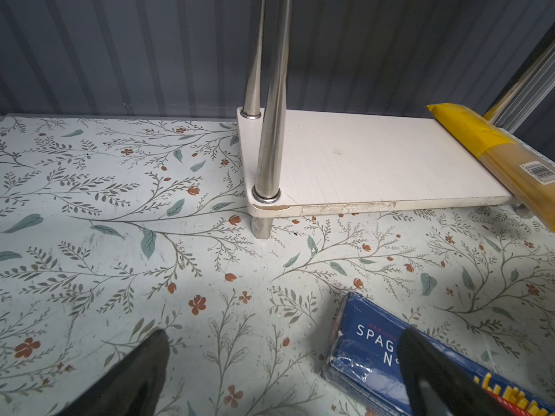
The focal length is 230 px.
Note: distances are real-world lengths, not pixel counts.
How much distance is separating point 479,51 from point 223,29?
1.856ft

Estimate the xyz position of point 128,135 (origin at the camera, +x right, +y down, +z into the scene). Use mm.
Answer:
(-240, -109, 383)

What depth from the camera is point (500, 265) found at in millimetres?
311

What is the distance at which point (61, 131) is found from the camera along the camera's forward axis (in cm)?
36.4

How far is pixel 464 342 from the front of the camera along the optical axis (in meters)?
0.236

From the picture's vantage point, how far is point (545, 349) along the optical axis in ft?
0.792

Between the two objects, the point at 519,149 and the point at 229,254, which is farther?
the point at 519,149

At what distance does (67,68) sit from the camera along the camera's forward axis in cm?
38.7

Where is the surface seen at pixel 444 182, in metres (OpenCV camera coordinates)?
(0.225, -0.032, 0.308)

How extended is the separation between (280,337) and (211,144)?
30.1cm

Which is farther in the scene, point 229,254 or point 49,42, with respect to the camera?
point 49,42

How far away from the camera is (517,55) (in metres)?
0.544

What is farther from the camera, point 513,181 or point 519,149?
point 519,149

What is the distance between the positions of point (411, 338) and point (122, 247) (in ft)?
0.907

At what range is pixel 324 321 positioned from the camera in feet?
0.762

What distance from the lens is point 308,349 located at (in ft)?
0.702

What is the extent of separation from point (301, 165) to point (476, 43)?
0.548 metres
